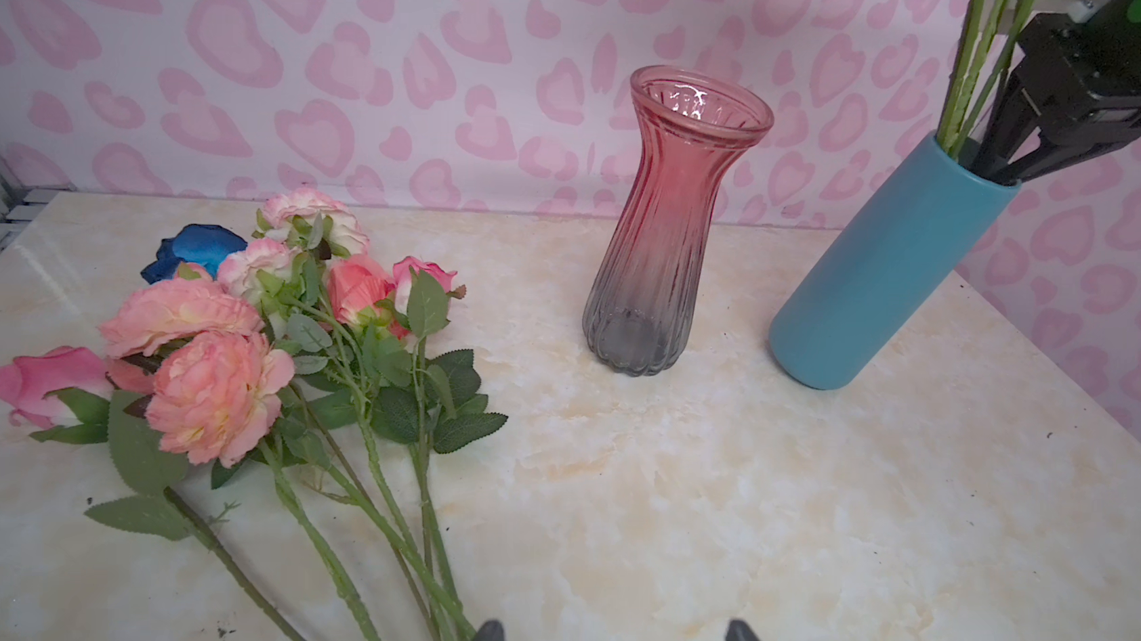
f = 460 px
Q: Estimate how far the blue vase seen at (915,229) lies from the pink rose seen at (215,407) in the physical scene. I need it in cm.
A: ~47 centimetres
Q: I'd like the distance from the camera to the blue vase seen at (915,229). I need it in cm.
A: ~35 centimetres
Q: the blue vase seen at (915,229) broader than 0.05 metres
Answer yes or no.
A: Yes
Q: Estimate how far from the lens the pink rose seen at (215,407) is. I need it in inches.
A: ~10 inches
